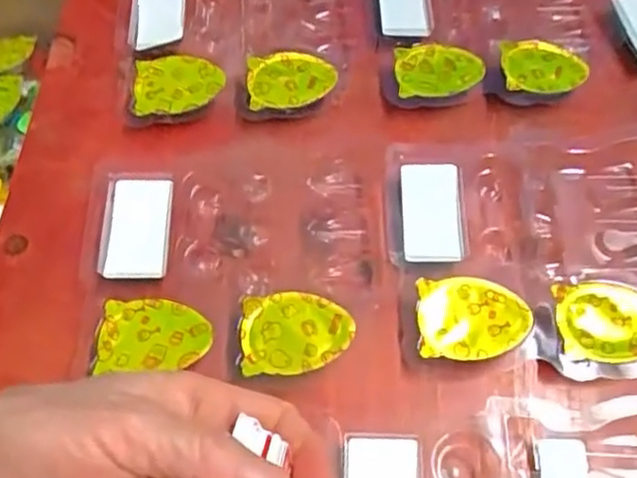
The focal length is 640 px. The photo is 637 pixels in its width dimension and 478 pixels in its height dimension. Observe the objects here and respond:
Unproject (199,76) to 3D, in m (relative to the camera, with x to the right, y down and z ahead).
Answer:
(-0.068, -0.093, 0.365)

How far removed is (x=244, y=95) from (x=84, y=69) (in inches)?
4.47

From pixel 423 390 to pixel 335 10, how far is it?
248 mm

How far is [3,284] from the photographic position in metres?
0.321

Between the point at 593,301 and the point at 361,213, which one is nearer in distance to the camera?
the point at 593,301

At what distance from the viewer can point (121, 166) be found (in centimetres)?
33.9

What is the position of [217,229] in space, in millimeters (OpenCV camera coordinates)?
(-53, -5, 335)

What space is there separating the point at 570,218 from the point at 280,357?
0.567 ft

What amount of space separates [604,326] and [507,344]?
0.047 metres

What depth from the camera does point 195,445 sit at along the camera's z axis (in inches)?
8.11

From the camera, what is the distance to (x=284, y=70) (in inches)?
14.54

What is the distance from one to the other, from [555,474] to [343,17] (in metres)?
0.294

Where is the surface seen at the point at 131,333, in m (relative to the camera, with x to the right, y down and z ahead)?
(-0.086, 0.044, 0.295)

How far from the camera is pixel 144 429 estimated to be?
20.4 cm

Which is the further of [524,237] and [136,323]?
[524,237]

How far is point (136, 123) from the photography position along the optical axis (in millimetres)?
362

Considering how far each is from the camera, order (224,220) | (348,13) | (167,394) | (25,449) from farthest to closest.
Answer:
(348,13), (224,220), (167,394), (25,449)

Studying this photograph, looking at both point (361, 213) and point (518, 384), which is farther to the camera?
point (361, 213)

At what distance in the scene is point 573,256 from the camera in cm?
33.2

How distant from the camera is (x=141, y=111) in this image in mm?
359

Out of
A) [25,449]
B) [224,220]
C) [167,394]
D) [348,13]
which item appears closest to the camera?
[25,449]

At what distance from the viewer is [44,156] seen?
1.144ft

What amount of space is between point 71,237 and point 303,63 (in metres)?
0.162
